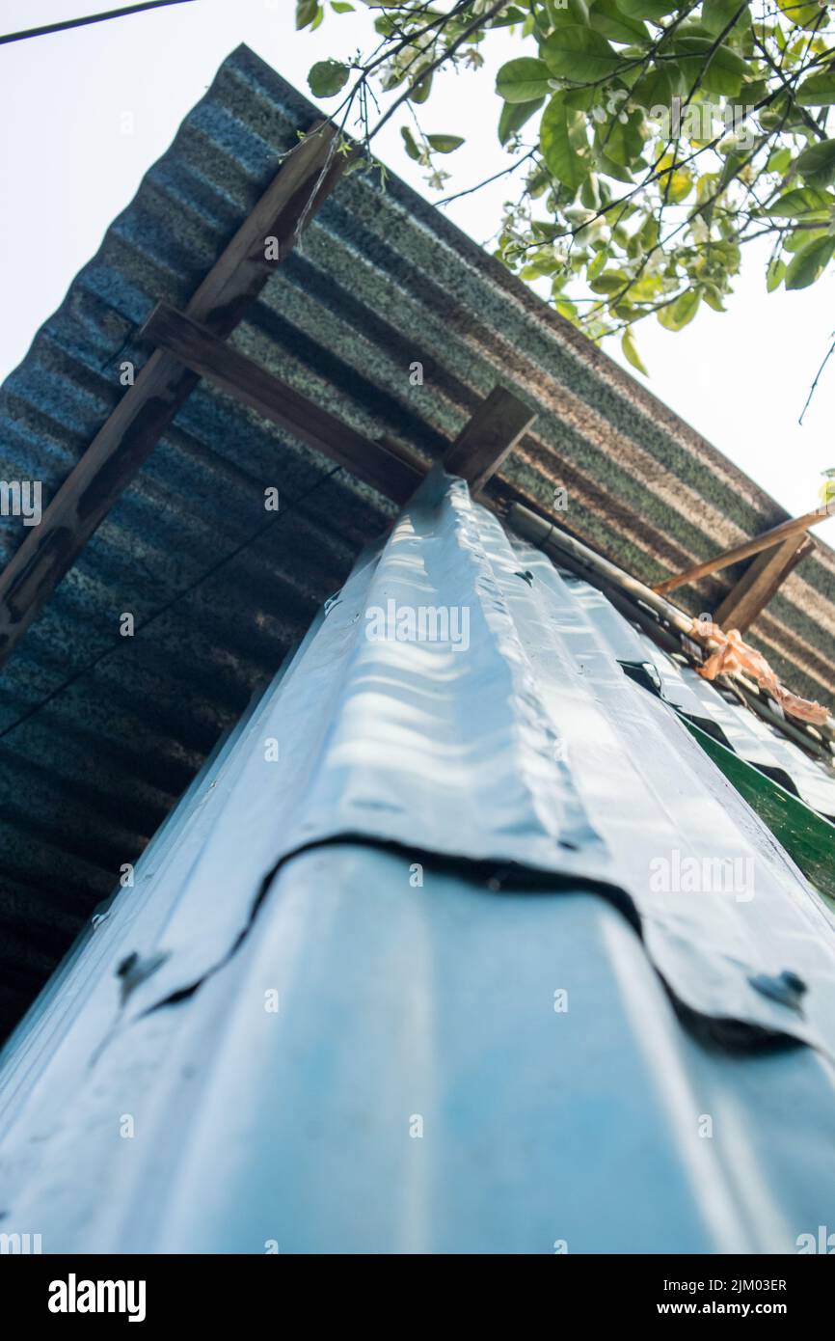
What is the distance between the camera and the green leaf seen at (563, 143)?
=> ~0.98 metres.
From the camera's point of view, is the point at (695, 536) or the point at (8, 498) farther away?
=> The point at (695, 536).
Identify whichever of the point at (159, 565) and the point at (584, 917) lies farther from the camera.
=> The point at (159, 565).
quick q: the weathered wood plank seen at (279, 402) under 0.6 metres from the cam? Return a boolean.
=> False
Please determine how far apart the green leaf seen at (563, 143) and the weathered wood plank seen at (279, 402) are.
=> ~0.52 metres.
